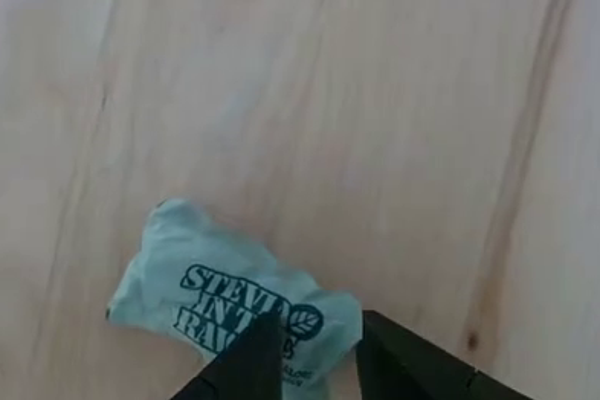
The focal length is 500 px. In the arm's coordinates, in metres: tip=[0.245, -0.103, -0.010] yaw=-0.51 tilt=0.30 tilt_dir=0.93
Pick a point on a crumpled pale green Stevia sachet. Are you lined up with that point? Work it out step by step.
Crumpled pale green Stevia sachet: pixel (219, 310)
Where the gripper would land: (313, 326)
Error right in the image ≈ -0.021 m
Error up in the image ≈ 0.004 m
Image right, in the arm's axes = (cos(yaw), sin(yaw)) = (cos(-0.51), sin(-0.51)) = (0.873, -0.488)
Image up, in the arm's axes = (-sin(yaw), cos(yaw)) = (0.488, 0.873)
Move = error right × image right + error up × image up = -0.021 × (0.873, -0.488) + 0.004 × (0.488, 0.873) = (-0.016, 0.014) m
Target = tip + move = (0.245, -0.103) + (-0.016, 0.014) = (0.229, -0.089) m
Length of the move = √((-0.016)² + 0.014²) = 0.021 m
Lined up (within 0.02 m)? 0.021 ≥ 0.02, so no
